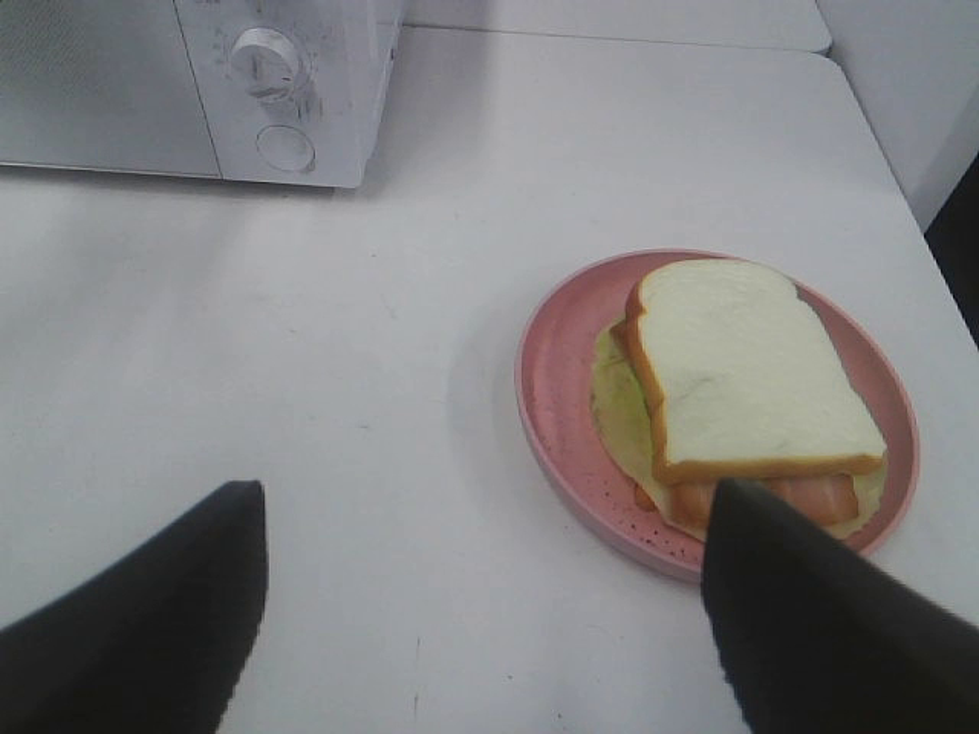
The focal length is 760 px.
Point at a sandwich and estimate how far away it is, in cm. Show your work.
Pixel: (719, 378)
Endpoints: (625, 470), (837, 355)
Size in pixels = sqrt((837 - 625)^2 + (470 - 355)^2) = 241 px
Actual size ≈ 12.7 cm
Distance = focal length * actual size / size in pixels = 760 * 12.7 / 241 = 40.0 cm
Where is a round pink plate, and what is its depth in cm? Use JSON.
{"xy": [586, 302], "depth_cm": 45.8}
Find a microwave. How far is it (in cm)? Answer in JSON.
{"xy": [236, 90], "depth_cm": 45.8}
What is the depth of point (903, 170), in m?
0.568
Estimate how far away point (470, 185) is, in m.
0.547
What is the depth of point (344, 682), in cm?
33.4
